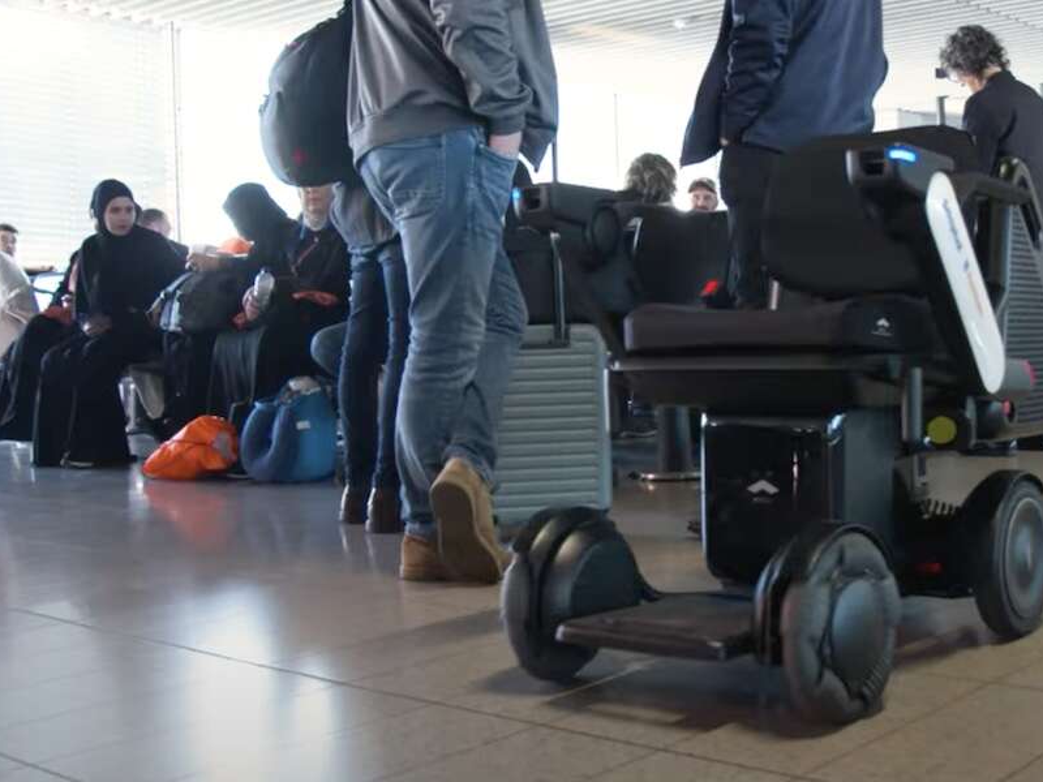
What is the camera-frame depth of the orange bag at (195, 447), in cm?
522.3
